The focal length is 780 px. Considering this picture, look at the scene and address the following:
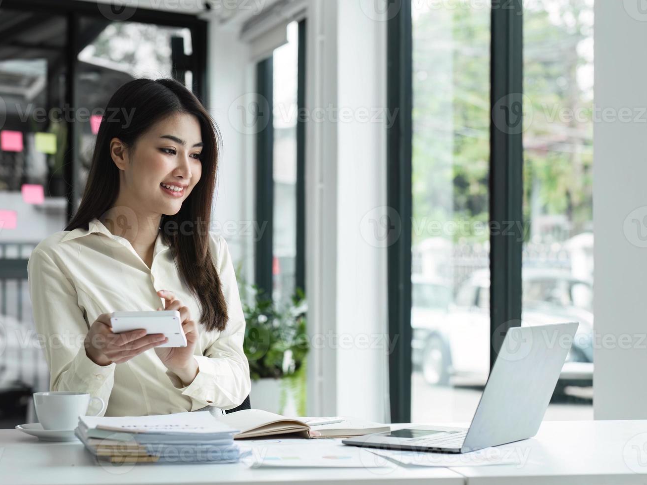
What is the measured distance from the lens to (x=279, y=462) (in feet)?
3.80

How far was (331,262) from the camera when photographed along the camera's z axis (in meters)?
3.40

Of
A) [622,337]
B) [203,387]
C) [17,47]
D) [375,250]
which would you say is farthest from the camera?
[17,47]

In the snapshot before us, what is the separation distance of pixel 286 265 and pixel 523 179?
1.73 m

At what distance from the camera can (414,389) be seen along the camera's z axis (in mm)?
3531

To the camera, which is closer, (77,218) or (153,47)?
(77,218)

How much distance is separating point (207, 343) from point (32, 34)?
2957mm

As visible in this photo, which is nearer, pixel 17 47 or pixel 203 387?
pixel 203 387

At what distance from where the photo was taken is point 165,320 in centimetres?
135

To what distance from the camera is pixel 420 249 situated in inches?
144

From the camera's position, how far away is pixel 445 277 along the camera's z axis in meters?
3.73

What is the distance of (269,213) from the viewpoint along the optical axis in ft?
14.7

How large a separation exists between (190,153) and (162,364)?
539 millimetres

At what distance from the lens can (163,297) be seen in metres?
1.54

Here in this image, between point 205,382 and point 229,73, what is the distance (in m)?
3.08

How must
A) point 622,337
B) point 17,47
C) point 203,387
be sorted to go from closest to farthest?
point 203,387, point 622,337, point 17,47

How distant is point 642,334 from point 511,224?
0.87 metres

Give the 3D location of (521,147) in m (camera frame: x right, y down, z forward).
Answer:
(0.72, -0.35, 2.85)

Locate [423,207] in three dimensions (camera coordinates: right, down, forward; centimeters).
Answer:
(49, -17, 381)

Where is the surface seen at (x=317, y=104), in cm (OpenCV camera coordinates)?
(-3, -62, 347)

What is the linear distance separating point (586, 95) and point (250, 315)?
285 cm

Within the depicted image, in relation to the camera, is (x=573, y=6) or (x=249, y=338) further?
(x=573, y=6)

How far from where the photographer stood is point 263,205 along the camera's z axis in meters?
4.51
